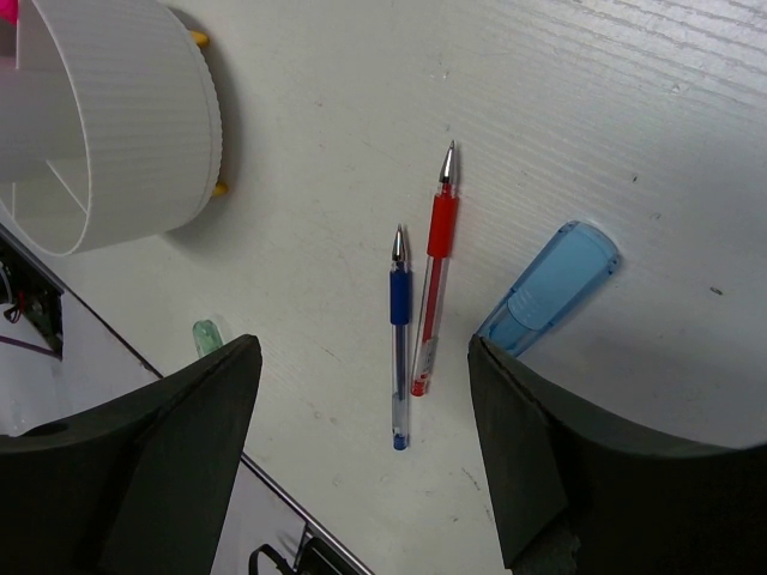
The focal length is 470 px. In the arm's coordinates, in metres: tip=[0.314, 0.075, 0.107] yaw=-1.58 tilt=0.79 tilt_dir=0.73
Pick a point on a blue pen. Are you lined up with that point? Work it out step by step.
Blue pen: pixel (400, 298)
Spot straight below the gripper: (484, 274)
Error right in the image ≈ -0.043 m
Error up in the image ≈ -0.019 m
Image right, in the arm's axes = (cos(yaw), sin(yaw)) = (cos(-1.58), sin(-1.58)) = (-0.009, -1.000)
Image up, in the arm's axes = (-sin(yaw), cos(yaw)) = (1.000, -0.009)
Move = error right * image right + error up * image up = -0.043 * (-0.009, -1.000) + (-0.019) * (1.000, -0.009) = (-0.019, 0.043) m
Goal = tip + move = (0.314, 0.075) + (-0.019, 0.043) = (0.295, 0.118) m
Distance to move = sqrt((-0.019)^2 + 0.043^2) = 0.047 m
Lined up (within 0.02 m)? 0.047 >= 0.02, so no
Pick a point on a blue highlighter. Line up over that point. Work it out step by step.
Blue highlighter: pixel (579, 258)
Spot straight below the gripper: (484, 274)
Error right in the image ≈ 0.045 m
Error up in the image ≈ 0.017 m
Image right, in the arm's axes = (cos(yaw), sin(yaw)) = (cos(-1.58), sin(-1.58)) = (-0.009, -1.000)
Image up, in the arm's axes = (-sin(yaw), cos(yaw)) = (1.000, -0.009)
Move = error right * image right + error up * image up = 0.045 * (-0.009, -1.000) + 0.017 * (1.000, -0.009) = (0.017, -0.045) m
Goal = tip + move = (0.314, 0.075) + (0.017, -0.045) = (0.331, 0.030) m
Distance to move = sqrt(0.017^2 + (-0.045)^2) = 0.048 m
Lined up before moving (within 0.02 m)? 0.048 >= 0.02, so no
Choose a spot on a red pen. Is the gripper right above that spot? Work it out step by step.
Red pen: pixel (446, 200)
Spot straight below the gripper: (484, 274)
Error right in the image ≈ -0.018 m
Error up in the image ≈ 0.035 m
Image right, in the arm's axes = (cos(yaw), sin(yaw)) = (cos(-1.58), sin(-1.58)) = (-0.009, -1.000)
Image up, in the arm's axes = (-sin(yaw), cos(yaw)) = (1.000, -0.009)
Move = error right * image right + error up * image up = -0.018 * (-0.009, -1.000) + 0.035 * (1.000, -0.009) = (0.035, 0.018) m
Goal = tip + move = (0.314, 0.075) + (0.035, 0.018) = (0.349, 0.093) m
Distance to move = sqrt(0.035^2 + 0.018^2) = 0.039 m
Lined up (within 0.02 m)? 0.039 >= 0.02, so no
